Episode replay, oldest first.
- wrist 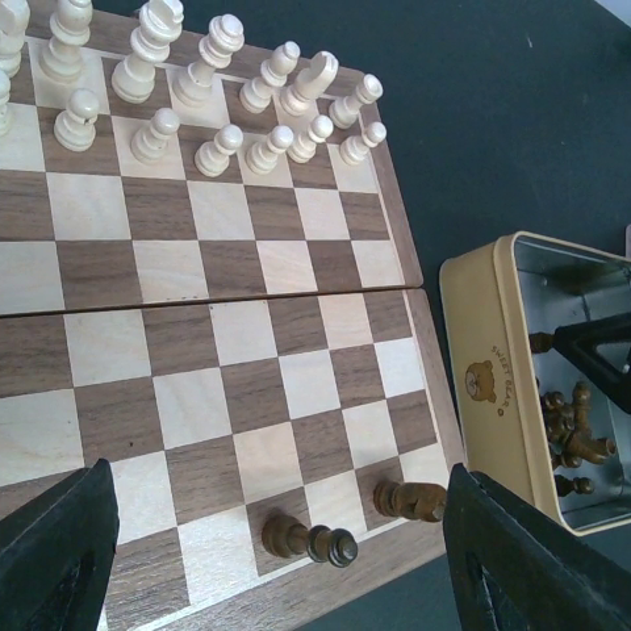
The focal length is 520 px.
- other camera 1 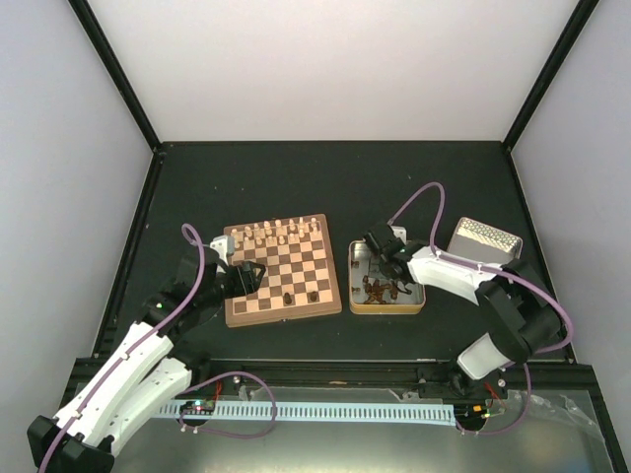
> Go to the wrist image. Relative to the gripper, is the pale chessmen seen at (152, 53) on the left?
yes
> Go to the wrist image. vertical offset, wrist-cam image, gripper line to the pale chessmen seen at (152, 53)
up: 0.079 metres
